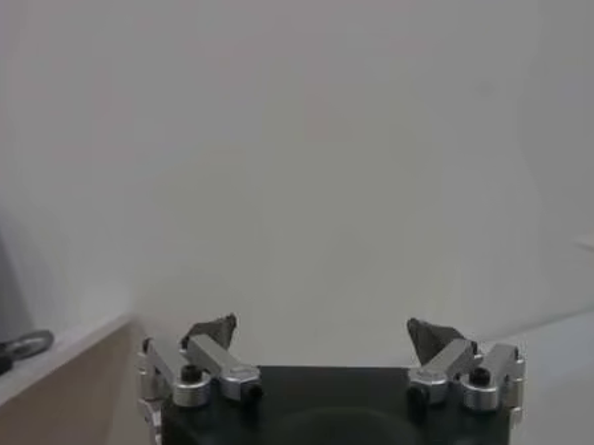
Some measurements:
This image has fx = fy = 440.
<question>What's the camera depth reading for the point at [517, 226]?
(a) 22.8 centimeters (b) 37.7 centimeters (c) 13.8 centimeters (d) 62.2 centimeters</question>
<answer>(d)</answer>
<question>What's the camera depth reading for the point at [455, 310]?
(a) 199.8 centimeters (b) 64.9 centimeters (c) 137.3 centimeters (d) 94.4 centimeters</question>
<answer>(b)</answer>
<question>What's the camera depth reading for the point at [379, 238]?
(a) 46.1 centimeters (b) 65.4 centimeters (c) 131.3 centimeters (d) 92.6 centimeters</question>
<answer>(b)</answer>
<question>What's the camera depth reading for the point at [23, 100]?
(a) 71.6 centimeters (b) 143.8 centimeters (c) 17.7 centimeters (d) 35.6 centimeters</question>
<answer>(a)</answer>
